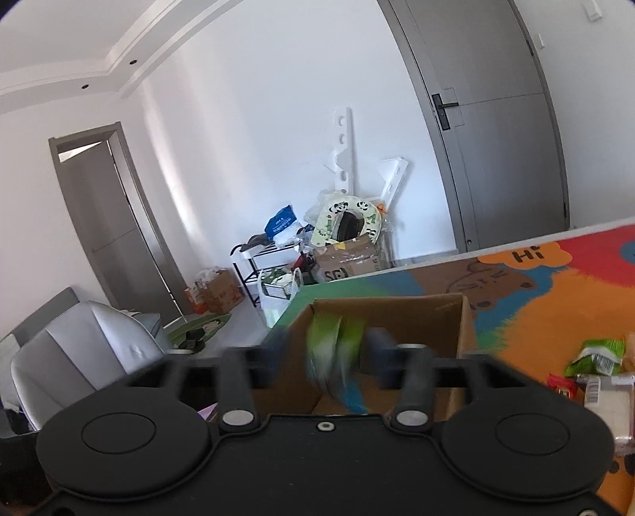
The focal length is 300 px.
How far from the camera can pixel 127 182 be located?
6.976ft

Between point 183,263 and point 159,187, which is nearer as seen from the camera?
point 159,187

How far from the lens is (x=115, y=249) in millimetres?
2057

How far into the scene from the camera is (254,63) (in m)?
1.641

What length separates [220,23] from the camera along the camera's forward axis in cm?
153.1

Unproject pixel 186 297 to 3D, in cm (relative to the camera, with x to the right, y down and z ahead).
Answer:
(-132.0, 32.6, 256.1)

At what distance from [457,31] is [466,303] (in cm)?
183.5

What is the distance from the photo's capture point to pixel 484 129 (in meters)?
1.445

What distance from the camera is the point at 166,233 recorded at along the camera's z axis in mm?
2399

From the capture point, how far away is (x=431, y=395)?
0.214 ft

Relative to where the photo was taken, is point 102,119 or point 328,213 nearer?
point 328,213

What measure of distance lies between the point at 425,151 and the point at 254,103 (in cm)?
117.5

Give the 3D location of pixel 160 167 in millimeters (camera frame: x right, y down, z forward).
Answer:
(-1480, -845, 2242)

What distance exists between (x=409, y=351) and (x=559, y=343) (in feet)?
0.862

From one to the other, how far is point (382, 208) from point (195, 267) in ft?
6.021

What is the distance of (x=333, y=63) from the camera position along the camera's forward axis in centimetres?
152.5

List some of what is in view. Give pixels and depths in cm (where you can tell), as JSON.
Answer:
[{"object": "colourful play mat", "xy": [556, 301], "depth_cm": 28.4}, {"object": "open cardboard box", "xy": [397, 317], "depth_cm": 25.5}, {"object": "green packet", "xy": [595, 353]}, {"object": "grey padded seat", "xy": [79, 357], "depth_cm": 56.8}]

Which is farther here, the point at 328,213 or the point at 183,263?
the point at 183,263
